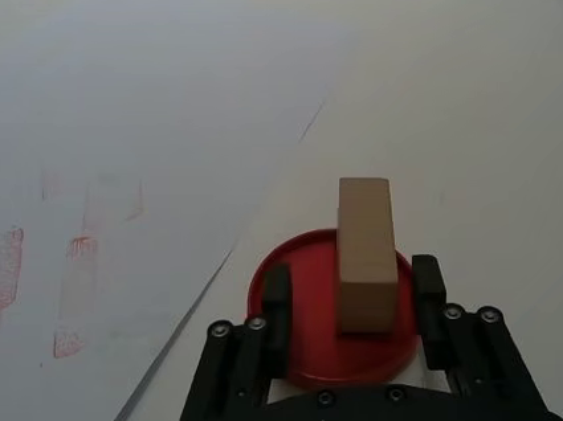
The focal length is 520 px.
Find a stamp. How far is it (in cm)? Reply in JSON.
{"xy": [366, 253], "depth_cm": 17.1}
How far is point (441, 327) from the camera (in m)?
0.151
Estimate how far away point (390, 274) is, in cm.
16.6
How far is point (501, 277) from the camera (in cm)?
21.6
